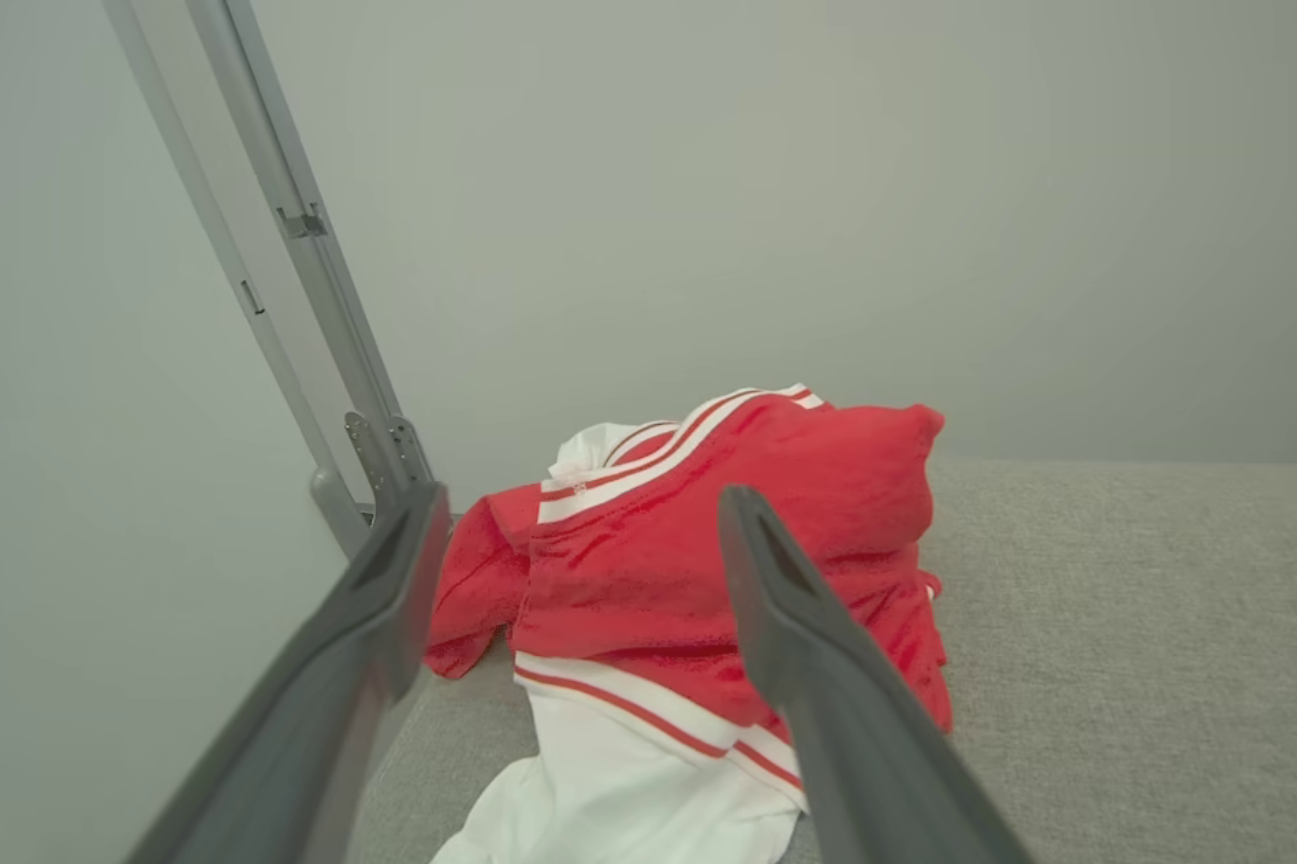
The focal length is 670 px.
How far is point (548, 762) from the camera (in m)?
0.226
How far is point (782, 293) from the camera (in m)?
0.617
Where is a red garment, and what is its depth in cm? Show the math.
Position in the image: (584, 551)
Edges: (681, 423), (690, 748)
Size in the image = √((690 - 681)² + (748 - 423)²) = 325 px
Actual size ≈ 11.7 cm
Depth = focal length × actual size / size in the image = 670 × 11.7 / 325 = 24.1 cm
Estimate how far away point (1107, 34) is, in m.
0.444
